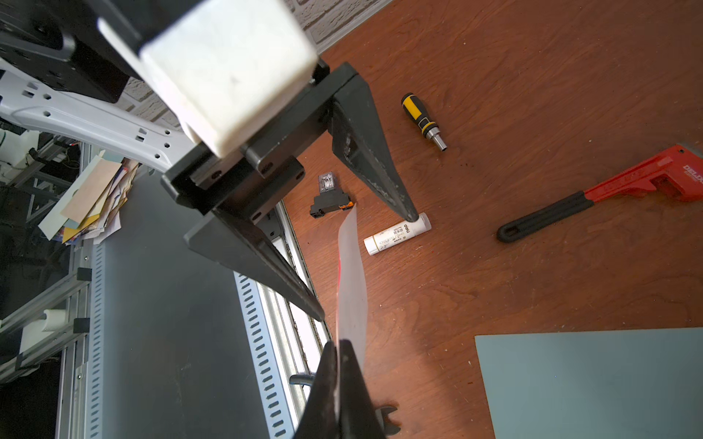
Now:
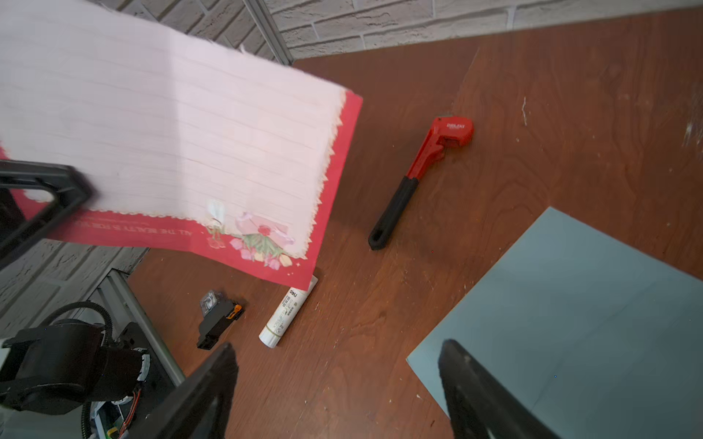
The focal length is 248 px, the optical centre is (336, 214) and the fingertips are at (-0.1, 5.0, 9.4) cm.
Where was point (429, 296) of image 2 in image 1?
[524, 310]
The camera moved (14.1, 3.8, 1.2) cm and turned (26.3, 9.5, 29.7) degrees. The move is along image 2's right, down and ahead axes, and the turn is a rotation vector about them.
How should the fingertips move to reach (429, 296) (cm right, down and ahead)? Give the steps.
In image 1: (524, 310)
Lens distortion: small
Corrected for the turn = (524, 310) rotated by (-26.3, -9.5, -29.7) degrees = (550, 327)
Parallax in x = 550 - 429 = 121 px
Pixels from centre = 550 - 336 = 214 px
Depth = (focal length * move right - pixels from centre * move ahead) / parallax = (248 * 14.1 - 214 * 1.2) / 121 = (3496.8 - 256.8) / 121 = 3240 / 121 = 26.8 cm
Right of the camera ≈ 10.0 cm
Down from the camera ≈ 8.4 cm
Offset = (right, down, depth) - fingertips = (10.0, 8.4, 26.8) - (-0.1, 5.0, 9.4) = (10.1, 3.4, 17.4) cm
Would the fingertips close on that exact spot? no
